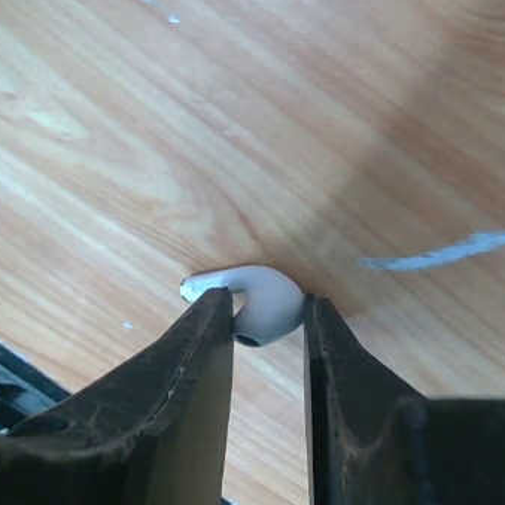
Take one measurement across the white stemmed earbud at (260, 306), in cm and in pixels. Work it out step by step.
Real size ~ 2.3 cm
Edge pixels: (215, 271), (290, 330)
Size in the image = sqrt((290 - 215)**2 + (330 - 271)**2) = 95 px
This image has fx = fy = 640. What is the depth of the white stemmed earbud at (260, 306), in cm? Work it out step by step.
Depth = focal length * real size / size in the image = 640 * 2.3 / 95 = 15.5 cm
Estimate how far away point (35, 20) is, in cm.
13.8
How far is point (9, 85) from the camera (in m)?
0.147
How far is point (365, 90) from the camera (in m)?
0.124
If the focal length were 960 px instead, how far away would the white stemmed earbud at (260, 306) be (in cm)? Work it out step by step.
Depth = focal length * real size / size in the image = 960 * 2.3 / 95 = 23.2 cm
